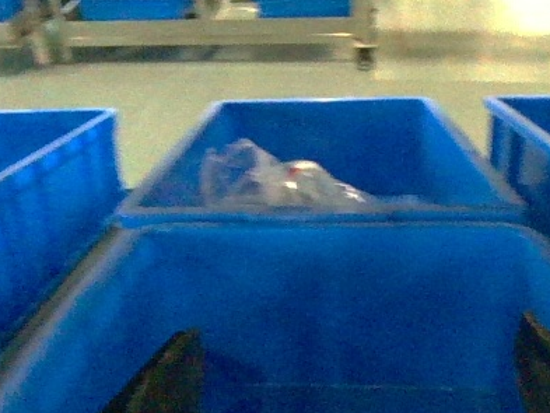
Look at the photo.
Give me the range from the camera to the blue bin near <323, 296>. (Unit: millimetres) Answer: 467 millimetres.
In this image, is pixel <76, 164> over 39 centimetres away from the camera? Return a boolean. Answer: True
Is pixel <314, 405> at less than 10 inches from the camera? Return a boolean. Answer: False
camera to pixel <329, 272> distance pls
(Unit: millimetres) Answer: 460 millimetres.
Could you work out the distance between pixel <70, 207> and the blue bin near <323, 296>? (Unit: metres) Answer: 0.435 metres.
